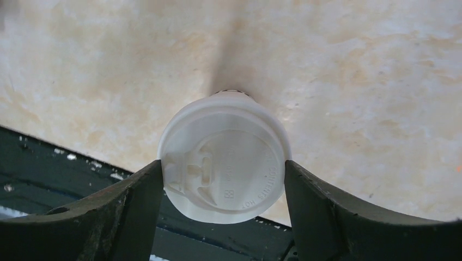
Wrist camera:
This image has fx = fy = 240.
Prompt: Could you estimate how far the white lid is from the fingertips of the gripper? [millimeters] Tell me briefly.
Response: Estimated at 17 mm.

